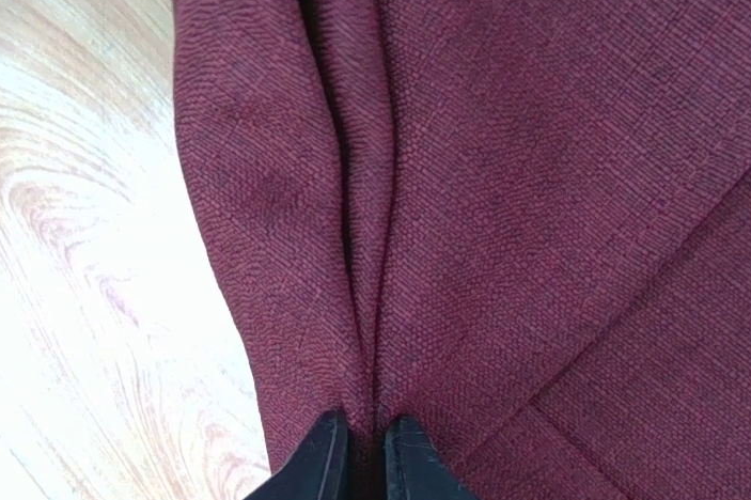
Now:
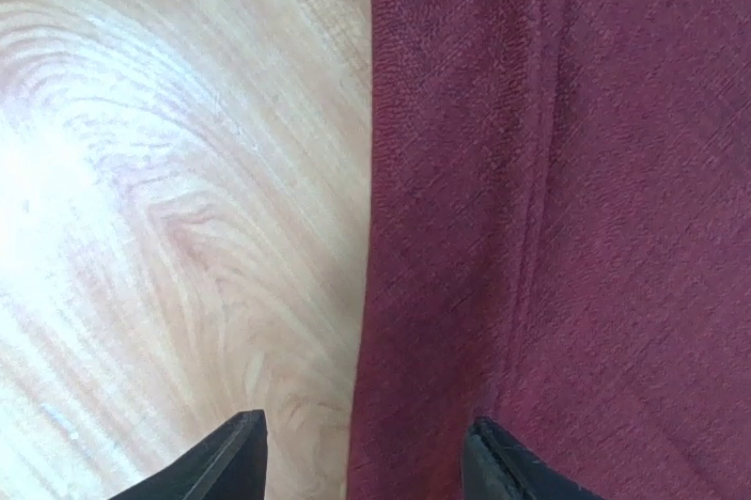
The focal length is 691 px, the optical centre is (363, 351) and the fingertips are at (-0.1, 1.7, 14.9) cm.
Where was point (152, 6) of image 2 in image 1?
[72, 75]
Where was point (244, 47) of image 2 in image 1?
[153, 103]
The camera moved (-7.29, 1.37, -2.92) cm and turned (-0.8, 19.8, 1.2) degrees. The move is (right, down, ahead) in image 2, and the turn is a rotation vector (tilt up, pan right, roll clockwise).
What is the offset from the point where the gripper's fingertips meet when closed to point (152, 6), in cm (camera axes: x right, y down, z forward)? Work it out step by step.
In image 1: (72, 75)
Lens distortion: small
With the camera's turn undone = (72, 75) rotated by (0.8, -19.8, -1.2) degrees = (-285, 2)
Shift in x = -285 - 152 = -437 px
Pixels from centre = -285 - 363 = -648 px
Depth = (focal length * move right - pixels from centre * move ahead) / shift = (691 * (-7.29) - (-648) * (-2.92)) / (-437) = (-5037.39 - 1892.16) / (-437) = -6929.55 / (-437) = 15.9 cm
Right of the camera = (x - centre x) * depth / focal length = (152 - 363) * 15.9 / 691 = -4.9 cm
Down from the camera = (y - centre y) * depth / focal length = (6 - 351) * 15.9 / 691 = -7.9 cm
From the fingertips = (right, down, depth) - fingertips = (-4.9, -7.9, 15.9) - (-0.1, 1.7, 14.9) = (-4.8, -9.6, 1.0) cm
Between the fingers? no
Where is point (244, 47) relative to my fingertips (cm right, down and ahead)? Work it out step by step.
In image 1: (153, 103)
Lens distortion: small
With the camera's turn undone = (153, 103) rotated by (0.8, -19.8, -1.2) degrees = (-161, 50)
Shift in x = -161 - 244 = -405 px
Pixels from centre = -161 - 363 = -524 px
Depth = (focal length * move right - pixels from centre * move ahead) / shift = (691 * (-7.29) - (-524) * (-2.92)) / (-405) = (-5037.39 - 1530.08) / (-405) = -6567.47 / (-405) = 16.2 cm
Right of the camera = (x - centre x) * depth / focal length = (244 - 363) * 16.2 / 691 = -2.8 cm
Down from the camera = (y - centre y) * depth / focal length = (47 - 351) * 16.2 / 691 = -7.1 cm
From the fingertips = (right, down, depth) - fingertips = (-2.8, -7.1, 16.2) - (-0.1, 1.7, 14.9) = (-2.7, -8.8, 1.3) cm
Between the fingers? no
